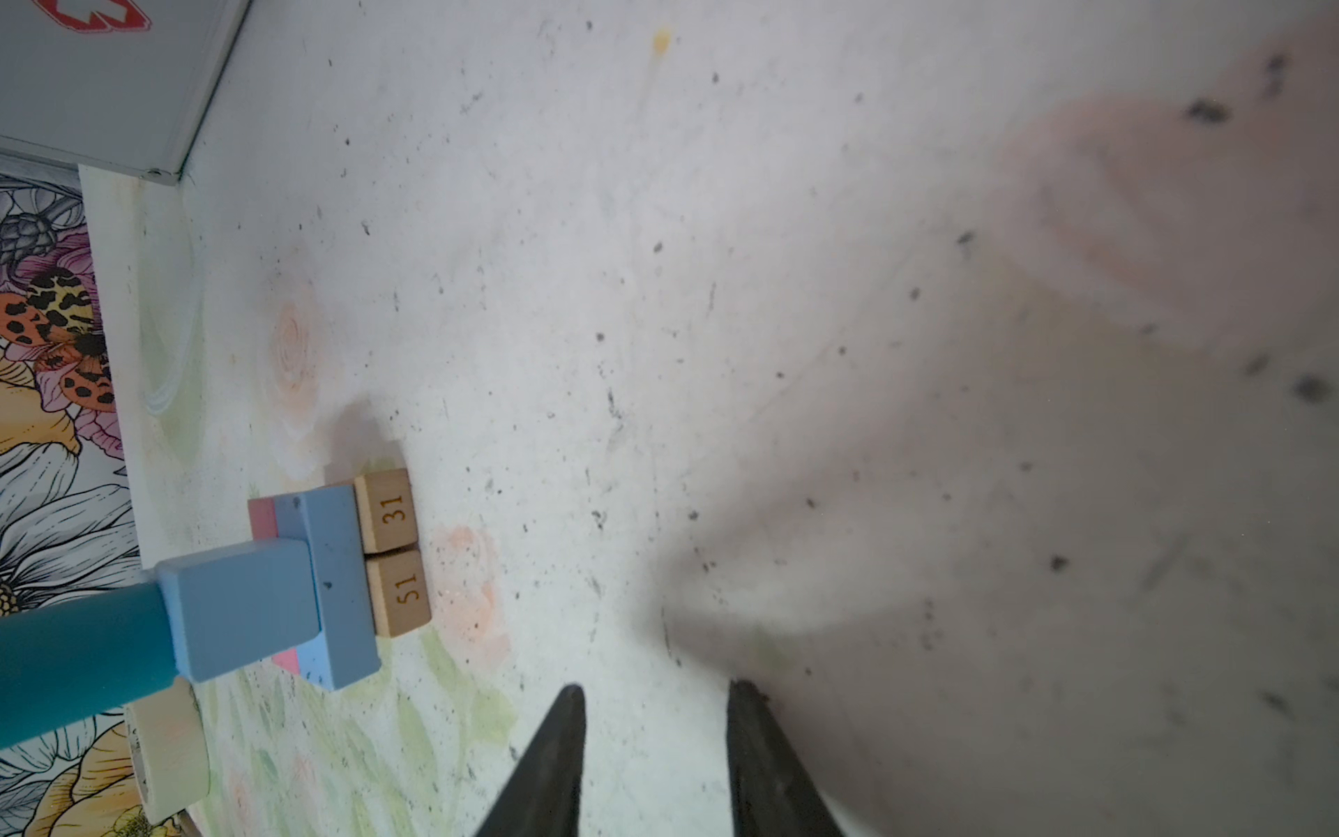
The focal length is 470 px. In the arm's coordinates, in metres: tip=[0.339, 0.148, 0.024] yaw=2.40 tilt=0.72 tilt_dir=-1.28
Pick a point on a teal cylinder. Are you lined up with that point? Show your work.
Teal cylinder: at (109, 660)
Going straight down, the gripper lands at: (685, 680)
Error right in the image ≈ -0.133 m
Error up in the image ≈ -0.006 m (measured in the arm's xy plane; from this camera angle, the point appears above the landing spot)
Image right, in the arm's axes = (cos(yaw), sin(yaw)) = (cos(2.40), sin(2.40)) = (-0.737, 0.675)
Image up, in the arm's axes = (-sin(yaw), cos(yaw)) = (-0.675, -0.737)
Move = error right · image right + error up · image up = -0.133 · (-0.737, 0.675) + (-0.006) · (-0.675, -0.737) = (0.102, -0.085) m
Target = tip + move = (0.339, 0.148) + (0.102, -0.085) = (0.441, 0.063) m
Distance to move = √(0.102² + (-0.085)²) = 0.133 m
Lined up (within 0.02 m)? 0.133 ≥ 0.02, so no
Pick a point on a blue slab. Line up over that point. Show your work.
Blue slab: at (314, 515)
Going straight down, the gripper lands at: (685, 680)
Error right in the image ≈ -0.119 m
Error up in the image ≈ 0.022 m
Image right, in the arm's axes = (cos(yaw), sin(yaw)) = (cos(2.40), sin(2.40)) = (-0.737, 0.675)
Image up, in the arm's axes = (-sin(yaw), cos(yaw)) = (-0.675, -0.737)
Move = error right · image right + error up · image up = -0.119 · (-0.737, 0.675) + 0.022 · (-0.675, -0.737) = (0.073, -0.097) m
Target = tip + move = (0.339, 0.148) + (0.073, -0.097) = (0.412, 0.051) m
Distance to move = √(0.073² + (-0.097)²) = 0.121 m
Lined up already (within 0.02 m)? 0.121 ≥ 0.02, so no
